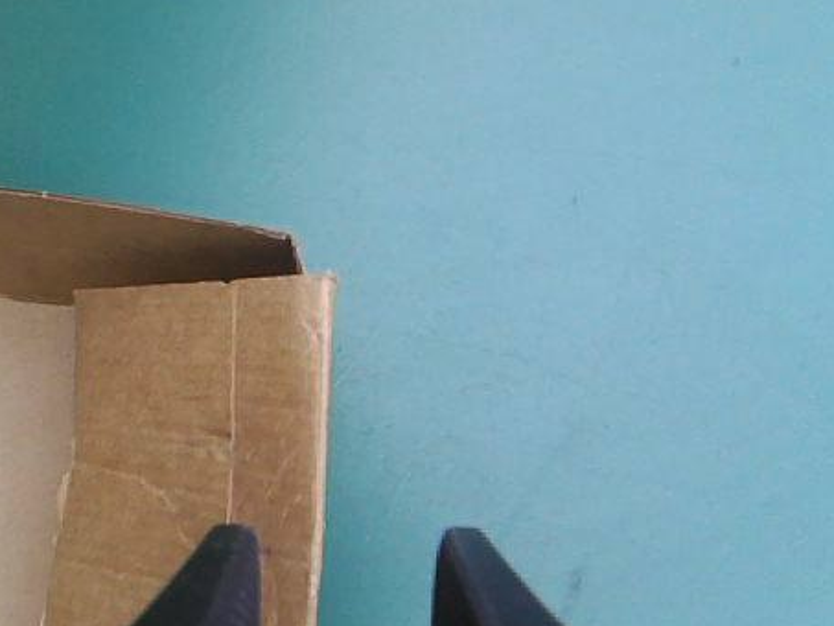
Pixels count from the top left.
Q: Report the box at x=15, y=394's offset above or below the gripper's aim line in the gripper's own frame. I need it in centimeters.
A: 4.6 cm down
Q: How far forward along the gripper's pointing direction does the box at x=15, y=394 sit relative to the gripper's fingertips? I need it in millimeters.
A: 172 mm
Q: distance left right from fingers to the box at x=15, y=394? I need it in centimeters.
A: 10.7 cm left
